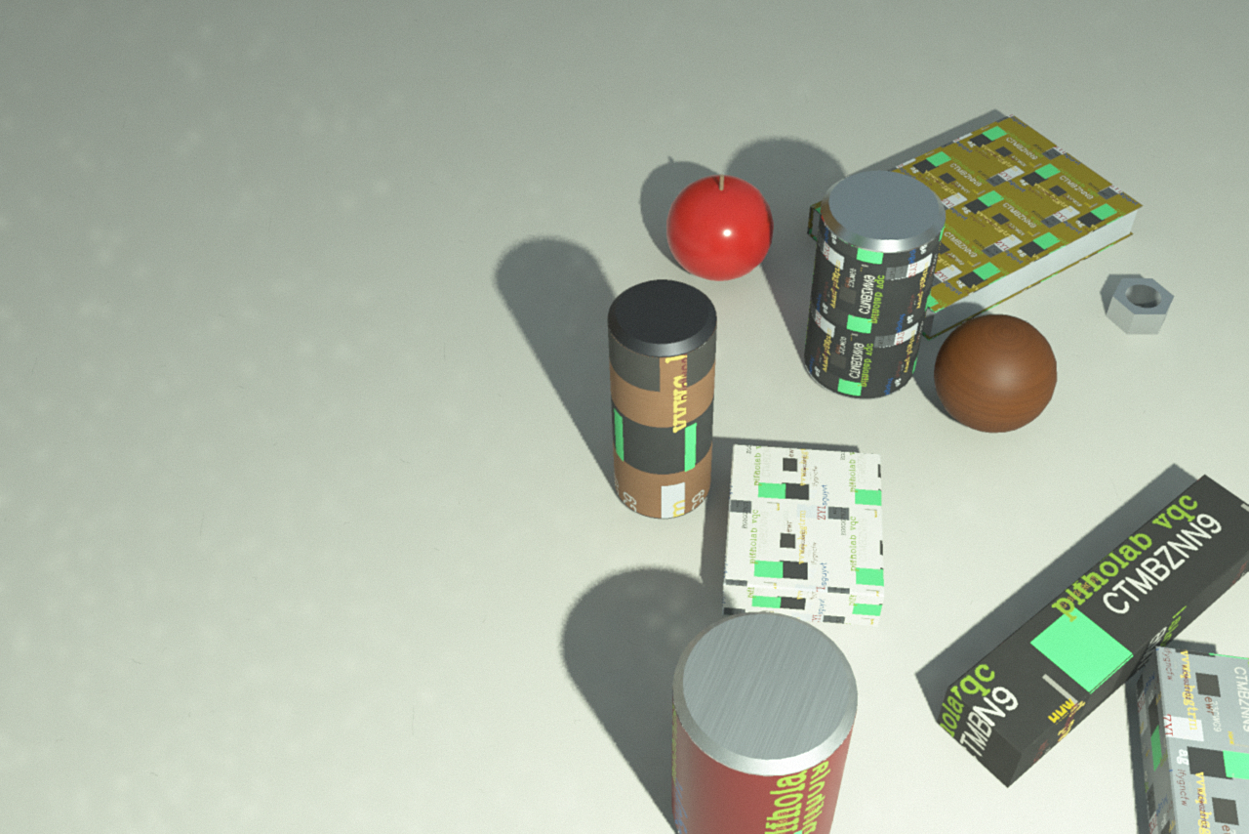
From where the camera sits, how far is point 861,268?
2.294ft

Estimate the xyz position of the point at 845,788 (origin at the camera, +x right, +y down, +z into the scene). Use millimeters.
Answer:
(103, 173, 616)

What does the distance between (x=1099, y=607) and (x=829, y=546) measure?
0.432 ft

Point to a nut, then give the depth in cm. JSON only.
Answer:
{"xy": [1142, 297], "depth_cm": 81.9}

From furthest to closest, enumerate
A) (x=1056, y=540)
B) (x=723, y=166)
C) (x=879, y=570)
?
(x=723, y=166)
(x=1056, y=540)
(x=879, y=570)

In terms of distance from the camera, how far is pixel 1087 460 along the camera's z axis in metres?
0.74

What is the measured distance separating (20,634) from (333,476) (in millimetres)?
179

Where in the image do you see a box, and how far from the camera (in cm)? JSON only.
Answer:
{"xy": [1099, 632], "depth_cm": 62.9}

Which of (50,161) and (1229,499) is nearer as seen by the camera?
(1229,499)

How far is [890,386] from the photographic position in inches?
30.21

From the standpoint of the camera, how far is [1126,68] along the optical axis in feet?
3.26

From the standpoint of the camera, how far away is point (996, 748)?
604 millimetres

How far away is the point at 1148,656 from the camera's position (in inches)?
25.55

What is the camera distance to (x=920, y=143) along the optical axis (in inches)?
36.96

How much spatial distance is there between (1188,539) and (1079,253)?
0.813ft

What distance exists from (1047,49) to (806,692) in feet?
2.20

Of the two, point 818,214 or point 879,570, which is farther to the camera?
point 818,214

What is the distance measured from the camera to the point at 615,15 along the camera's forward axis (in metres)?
1.06

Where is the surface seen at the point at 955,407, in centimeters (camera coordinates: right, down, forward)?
(18.3, -0.5, 73.2)
